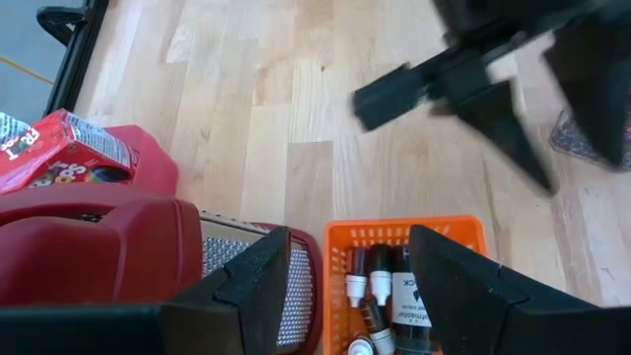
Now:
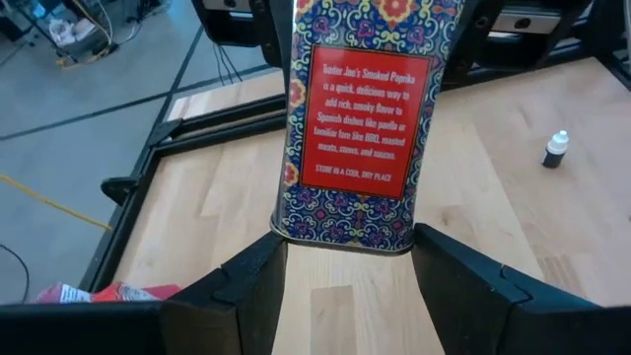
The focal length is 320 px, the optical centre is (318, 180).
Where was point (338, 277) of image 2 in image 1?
[319, 132]
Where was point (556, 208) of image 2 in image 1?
hidden
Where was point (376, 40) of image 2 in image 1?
out of view
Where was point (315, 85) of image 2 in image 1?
moved
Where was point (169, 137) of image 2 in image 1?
out of view
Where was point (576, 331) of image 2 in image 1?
on the gripper
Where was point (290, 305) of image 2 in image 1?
[265, 157]
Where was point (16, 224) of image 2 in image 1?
out of view
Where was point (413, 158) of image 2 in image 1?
moved
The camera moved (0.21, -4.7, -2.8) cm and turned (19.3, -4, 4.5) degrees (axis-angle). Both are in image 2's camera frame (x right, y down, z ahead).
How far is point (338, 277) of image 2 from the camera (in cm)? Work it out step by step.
In image 1: (319, 132)
Lens distortion: small
Corrected for the turn = (319, 132) rotated by (-19.3, 4, -4.5) degrees = (342, 240)
Shift in y = 240 − 277 = -37 px
Pixels from centre = 240 − 180 = 60 px
Depth = (focal length × move down − pixels from centre × move ahead) / shift = (320 × (-4.7) − 60 × (-2.8)) / (-37) = (-1504 − (-168)) / (-37) = -1336 / (-37) = 36.1 cm
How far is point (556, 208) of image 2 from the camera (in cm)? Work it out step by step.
In image 1: hidden, so can't triangulate
Estimated depth ≈ 33.6 cm
